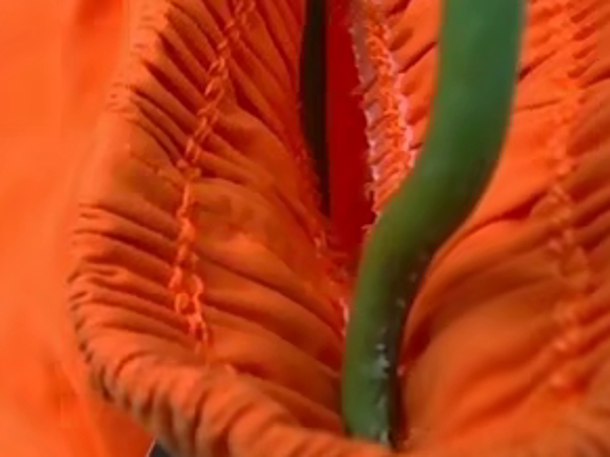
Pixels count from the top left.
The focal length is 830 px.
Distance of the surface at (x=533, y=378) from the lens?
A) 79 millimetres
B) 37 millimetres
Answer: A)
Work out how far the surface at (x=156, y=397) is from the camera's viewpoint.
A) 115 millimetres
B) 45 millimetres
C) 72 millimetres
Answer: C)
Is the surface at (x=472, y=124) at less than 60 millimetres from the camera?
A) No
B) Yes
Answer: A)
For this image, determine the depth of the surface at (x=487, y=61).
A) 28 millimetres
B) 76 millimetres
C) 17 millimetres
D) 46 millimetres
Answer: B)
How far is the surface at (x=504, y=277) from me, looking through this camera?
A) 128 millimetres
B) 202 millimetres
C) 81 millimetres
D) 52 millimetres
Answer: C)
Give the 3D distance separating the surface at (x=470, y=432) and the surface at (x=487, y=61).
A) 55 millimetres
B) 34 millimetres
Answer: B)
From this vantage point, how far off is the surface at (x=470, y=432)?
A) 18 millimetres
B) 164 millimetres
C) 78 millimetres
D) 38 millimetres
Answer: C)
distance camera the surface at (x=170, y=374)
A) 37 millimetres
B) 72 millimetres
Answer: B)
